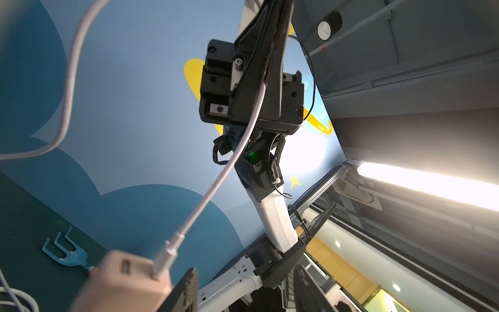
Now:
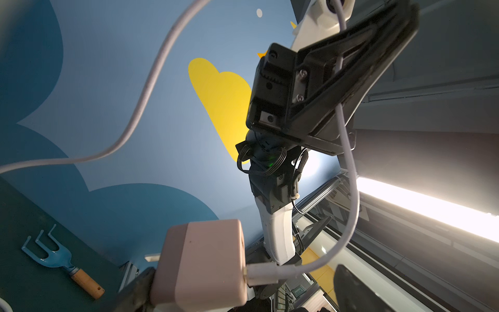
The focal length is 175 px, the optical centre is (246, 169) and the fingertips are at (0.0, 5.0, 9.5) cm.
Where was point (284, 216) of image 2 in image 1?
[275, 203]
